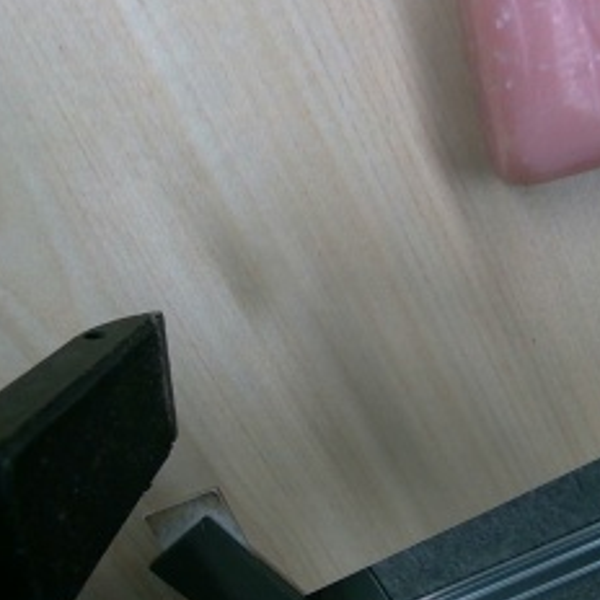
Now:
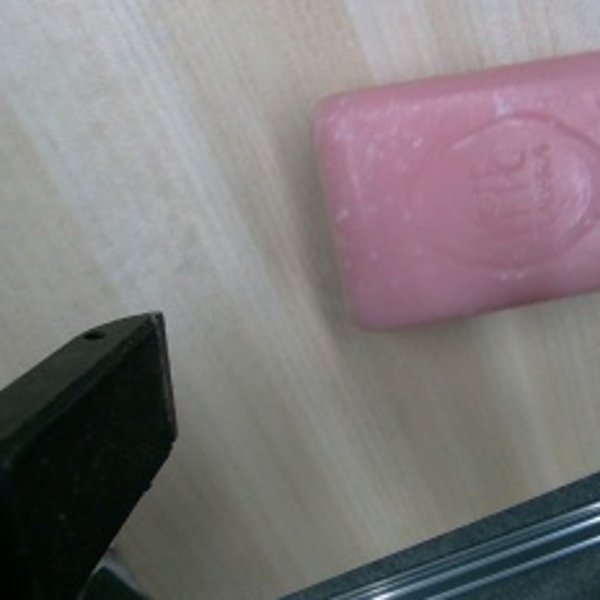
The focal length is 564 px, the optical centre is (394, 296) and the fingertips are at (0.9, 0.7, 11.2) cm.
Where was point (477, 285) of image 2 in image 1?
out of view
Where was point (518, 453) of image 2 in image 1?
out of view
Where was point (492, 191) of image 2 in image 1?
out of view
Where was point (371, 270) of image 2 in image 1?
[539, 88]
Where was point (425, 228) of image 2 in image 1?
out of view
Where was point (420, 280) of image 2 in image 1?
[598, 98]
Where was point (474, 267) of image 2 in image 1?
out of view
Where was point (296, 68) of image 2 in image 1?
out of view
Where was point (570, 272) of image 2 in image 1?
out of view
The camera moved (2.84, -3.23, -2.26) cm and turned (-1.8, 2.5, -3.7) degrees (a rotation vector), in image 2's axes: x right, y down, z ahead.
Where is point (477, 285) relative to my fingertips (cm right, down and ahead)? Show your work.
Same point in image 1: out of view, so can't triangulate
Estimated depth ≈ 12.3 cm
Right of the camera = (x - centre x) · depth / focal length = (477 - 394) · 12.3 / 564 = 1.8 cm
Down from the camera = (y - centre y) · depth / focal length = (285 - 296) · 12.3 / 564 = -0.2 cm
Offset = (right, down, depth) - fingertips = (1.8, -0.2, 12.3) - (0.9, 0.7, 11.2) = (0.9, -0.9, 1.1) cm
If I closed now, would that point be between the fingertips? maybe
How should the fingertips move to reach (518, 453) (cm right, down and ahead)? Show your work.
Same point in image 1: out of view, so can't triangulate
Estimated depth ≈ 17.2 cm
Right of the camera = (x - centre x) · depth / focal length = (518 - 394) · 17.2 / 564 = 3.8 cm
Down from the camera = (y - centre y) · depth / focal length = (453 - 296) · 17.2 / 564 = 4.8 cm
Offset = (right, down, depth) - fingertips = (3.8, 4.8, 17.2) - (0.9, 0.7, 11.2) = (2.9, 4.1, 6.0) cm
If I closed now, would that point be between the fingertips? no
